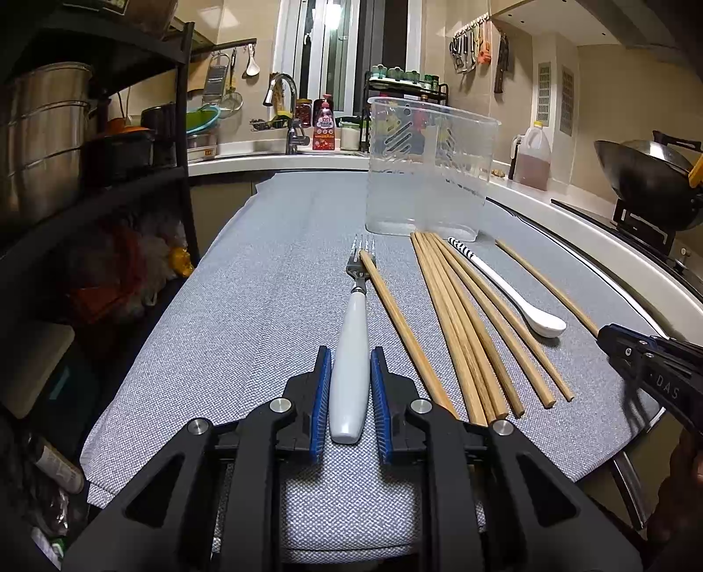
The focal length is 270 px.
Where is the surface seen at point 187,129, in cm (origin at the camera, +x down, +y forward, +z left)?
(-67.5, 85.8, 70.6)

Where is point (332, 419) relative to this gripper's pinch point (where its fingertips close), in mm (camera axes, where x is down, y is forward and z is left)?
(16, -35, 7)

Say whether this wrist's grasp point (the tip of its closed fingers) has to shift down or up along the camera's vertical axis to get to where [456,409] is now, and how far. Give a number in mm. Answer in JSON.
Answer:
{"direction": "down", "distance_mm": 21}

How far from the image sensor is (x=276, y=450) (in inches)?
2.46

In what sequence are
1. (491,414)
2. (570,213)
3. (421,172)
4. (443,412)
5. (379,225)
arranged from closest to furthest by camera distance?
(443,412) < (491,414) < (421,172) < (379,225) < (570,213)

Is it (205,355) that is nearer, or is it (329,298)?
(205,355)

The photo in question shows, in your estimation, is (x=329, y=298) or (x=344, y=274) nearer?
(x=329, y=298)

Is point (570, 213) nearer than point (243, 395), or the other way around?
point (243, 395)

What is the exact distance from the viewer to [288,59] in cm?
102.0

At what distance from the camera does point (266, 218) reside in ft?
1.08

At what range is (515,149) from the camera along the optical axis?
2.444 ft

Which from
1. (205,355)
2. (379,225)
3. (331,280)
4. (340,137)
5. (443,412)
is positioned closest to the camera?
(443,412)

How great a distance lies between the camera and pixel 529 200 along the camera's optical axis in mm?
397

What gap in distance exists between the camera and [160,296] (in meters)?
0.68

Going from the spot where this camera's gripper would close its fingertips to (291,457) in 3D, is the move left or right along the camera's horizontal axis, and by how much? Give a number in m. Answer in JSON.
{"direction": "left", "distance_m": 0.017}

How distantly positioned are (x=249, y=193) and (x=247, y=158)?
0.11 metres

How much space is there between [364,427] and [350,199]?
387mm

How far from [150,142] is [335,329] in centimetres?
75.0

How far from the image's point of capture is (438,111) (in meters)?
0.23

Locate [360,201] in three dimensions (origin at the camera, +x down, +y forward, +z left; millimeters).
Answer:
(-136, 422, -13)

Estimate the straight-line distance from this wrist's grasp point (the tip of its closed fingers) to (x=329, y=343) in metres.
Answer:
0.02

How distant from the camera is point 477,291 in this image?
0.638ft

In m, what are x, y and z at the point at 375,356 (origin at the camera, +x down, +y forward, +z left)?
(0.030, 0.114, -0.010)

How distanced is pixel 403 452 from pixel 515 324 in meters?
0.14

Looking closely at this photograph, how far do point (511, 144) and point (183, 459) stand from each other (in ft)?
3.83

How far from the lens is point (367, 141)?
42.58 inches

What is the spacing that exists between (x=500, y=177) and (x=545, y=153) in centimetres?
20.2
